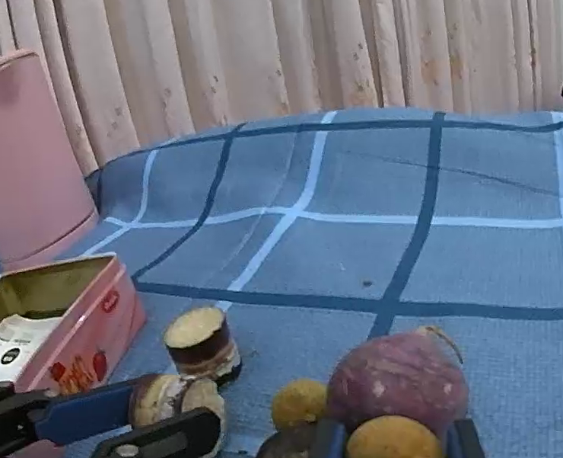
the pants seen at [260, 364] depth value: Not found
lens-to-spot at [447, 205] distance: 0.328 m
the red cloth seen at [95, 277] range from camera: Not visible
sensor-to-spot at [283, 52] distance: 1.325 m
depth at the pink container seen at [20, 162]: 0.439 m
